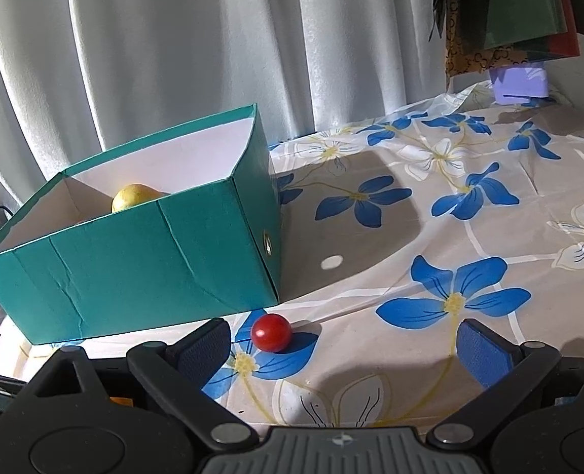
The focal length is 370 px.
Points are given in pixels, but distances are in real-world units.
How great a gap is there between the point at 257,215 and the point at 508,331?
195 mm

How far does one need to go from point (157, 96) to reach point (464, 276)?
1.615 ft

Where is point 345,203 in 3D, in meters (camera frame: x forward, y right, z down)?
(0.391, 0.056, -0.035)

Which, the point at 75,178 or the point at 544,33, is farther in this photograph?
the point at 75,178

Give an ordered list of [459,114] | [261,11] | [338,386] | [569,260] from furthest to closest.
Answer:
1. [459,114]
2. [261,11]
3. [569,260]
4. [338,386]

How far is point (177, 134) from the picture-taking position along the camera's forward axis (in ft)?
1.373

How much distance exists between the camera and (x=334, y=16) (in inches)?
19.06

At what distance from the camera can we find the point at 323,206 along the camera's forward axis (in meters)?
0.397

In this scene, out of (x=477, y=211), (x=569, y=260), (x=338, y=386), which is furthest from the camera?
(x=477, y=211)

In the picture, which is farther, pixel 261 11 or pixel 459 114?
pixel 459 114

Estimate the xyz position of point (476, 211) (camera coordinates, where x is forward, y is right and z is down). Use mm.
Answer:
(314, 167, -23)

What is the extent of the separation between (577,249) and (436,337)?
5.84 inches

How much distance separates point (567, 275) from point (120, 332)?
36.9 cm

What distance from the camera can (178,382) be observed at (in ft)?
0.247

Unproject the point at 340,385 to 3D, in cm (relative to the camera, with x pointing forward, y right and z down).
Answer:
(21.7, 2.8, 9.0)

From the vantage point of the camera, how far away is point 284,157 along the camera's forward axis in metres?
0.531

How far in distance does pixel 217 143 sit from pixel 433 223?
0.838ft

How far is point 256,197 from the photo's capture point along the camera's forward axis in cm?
28.9

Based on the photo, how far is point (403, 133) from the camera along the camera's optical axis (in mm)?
507

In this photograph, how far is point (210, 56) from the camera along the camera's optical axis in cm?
51.6

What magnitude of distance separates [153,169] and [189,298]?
222 millimetres

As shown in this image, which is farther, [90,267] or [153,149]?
[153,149]

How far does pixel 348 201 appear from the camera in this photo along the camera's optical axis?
15.48 inches
